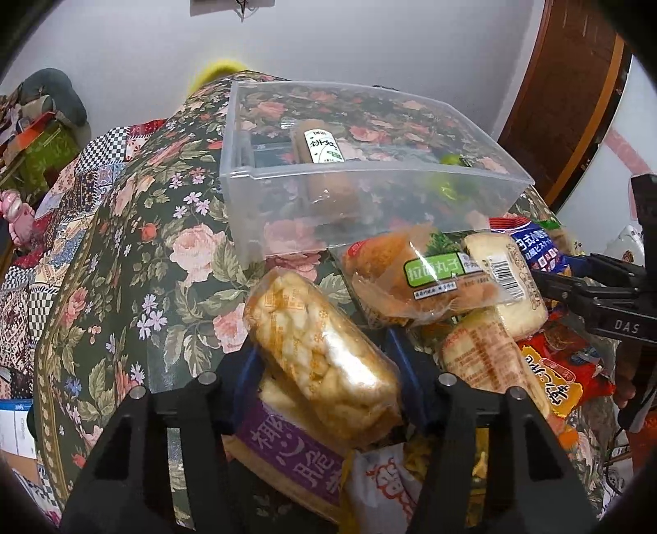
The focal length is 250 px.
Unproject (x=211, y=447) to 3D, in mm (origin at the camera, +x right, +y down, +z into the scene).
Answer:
(-30, 46, 46)

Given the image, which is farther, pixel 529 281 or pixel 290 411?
pixel 529 281

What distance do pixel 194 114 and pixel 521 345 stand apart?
0.525 metres

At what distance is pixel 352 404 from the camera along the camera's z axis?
0.079m

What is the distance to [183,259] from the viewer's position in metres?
0.156

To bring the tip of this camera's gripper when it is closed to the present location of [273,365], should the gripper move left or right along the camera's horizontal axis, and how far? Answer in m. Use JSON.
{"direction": "left", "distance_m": 0.023}

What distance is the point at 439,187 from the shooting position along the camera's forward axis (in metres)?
0.148

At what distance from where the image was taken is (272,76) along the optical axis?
19.18 inches

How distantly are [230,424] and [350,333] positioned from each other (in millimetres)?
56

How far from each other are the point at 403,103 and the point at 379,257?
221 mm

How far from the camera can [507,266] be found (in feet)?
0.451

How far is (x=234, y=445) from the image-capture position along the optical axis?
0.086m

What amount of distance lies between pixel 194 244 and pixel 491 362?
19.8 centimetres

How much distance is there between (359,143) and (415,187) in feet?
0.535

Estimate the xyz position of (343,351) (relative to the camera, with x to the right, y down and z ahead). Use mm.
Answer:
(5, 32, 89)

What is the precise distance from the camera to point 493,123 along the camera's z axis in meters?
1.607

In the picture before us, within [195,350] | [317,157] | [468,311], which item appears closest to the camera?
[468,311]

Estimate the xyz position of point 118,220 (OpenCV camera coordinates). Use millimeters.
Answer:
(-238, -51, 208)

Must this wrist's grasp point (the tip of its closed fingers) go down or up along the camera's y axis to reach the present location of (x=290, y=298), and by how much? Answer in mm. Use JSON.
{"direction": "up", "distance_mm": 21}

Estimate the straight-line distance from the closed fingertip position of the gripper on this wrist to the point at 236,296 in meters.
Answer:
0.064

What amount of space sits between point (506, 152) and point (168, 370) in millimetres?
330

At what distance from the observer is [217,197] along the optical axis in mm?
192

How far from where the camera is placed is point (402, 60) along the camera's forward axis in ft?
3.613

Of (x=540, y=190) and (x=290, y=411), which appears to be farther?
(x=540, y=190)

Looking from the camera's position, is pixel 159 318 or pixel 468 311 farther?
pixel 159 318

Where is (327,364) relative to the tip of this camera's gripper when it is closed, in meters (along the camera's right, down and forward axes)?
(0.000, 0.001, -0.043)

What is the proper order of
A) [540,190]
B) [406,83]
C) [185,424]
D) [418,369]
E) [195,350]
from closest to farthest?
1. [185,424]
2. [418,369]
3. [195,350]
4. [406,83]
5. [540,190]
